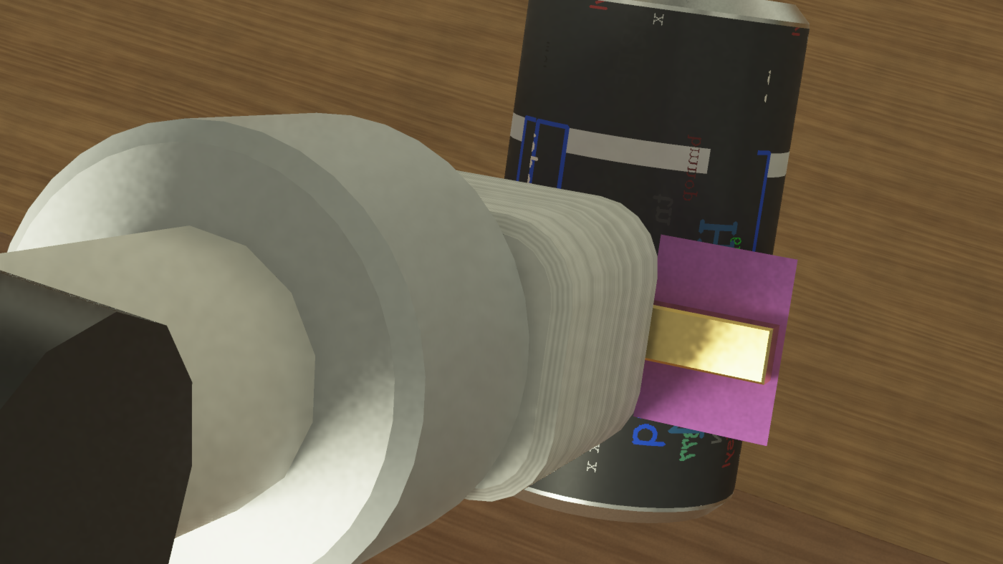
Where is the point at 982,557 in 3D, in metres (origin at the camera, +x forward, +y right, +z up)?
(1.579, 0.420, -0.241)

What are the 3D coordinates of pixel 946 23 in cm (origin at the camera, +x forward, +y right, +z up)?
(212.0, 52.3, 30.4)

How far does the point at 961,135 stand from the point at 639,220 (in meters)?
1.737

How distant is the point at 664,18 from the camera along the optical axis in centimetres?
39.3

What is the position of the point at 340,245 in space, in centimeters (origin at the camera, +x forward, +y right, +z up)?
(23.4, -2.1, 0.5)

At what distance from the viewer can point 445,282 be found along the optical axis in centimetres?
24.6

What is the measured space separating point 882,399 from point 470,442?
58.96 inches

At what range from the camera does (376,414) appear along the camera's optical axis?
9.25 inches

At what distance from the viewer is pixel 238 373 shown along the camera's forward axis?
8.63 inches

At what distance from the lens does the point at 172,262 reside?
222mm

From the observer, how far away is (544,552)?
60.9cm

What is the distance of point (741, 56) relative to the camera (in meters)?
0.398

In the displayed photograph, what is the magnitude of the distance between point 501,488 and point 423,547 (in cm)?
33.6

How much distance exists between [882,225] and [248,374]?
1.709m

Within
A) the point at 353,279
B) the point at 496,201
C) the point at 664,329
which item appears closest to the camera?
the point at 353,279

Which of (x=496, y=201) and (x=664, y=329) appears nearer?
(x=496, y=201)

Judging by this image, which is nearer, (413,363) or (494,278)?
(413,363)

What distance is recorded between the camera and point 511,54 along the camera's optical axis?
206.5cm

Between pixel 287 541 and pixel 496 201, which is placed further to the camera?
pixel 496 201

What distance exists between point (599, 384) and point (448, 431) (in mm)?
54

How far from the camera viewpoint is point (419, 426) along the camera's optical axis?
0.236 m

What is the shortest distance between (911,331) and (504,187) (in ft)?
4.968

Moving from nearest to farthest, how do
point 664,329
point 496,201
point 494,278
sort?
point 494,278, point 496,201, point 664,329
